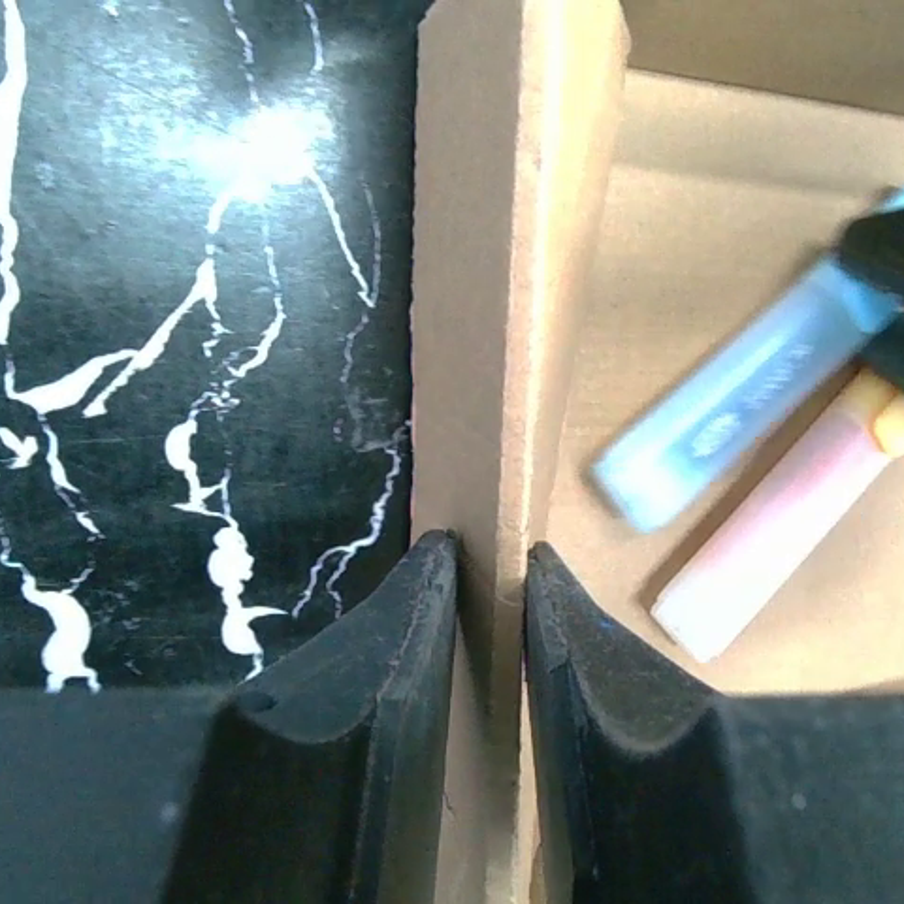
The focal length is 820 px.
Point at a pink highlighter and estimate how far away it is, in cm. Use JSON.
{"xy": [871, 424], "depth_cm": 20.8}
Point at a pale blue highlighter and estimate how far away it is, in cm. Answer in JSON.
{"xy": [805, 338], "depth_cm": 19.5}
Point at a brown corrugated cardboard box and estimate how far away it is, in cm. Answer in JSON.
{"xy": [639, 193], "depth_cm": 18.5}
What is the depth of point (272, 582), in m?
0.17
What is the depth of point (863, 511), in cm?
23.3
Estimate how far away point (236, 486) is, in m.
0.17
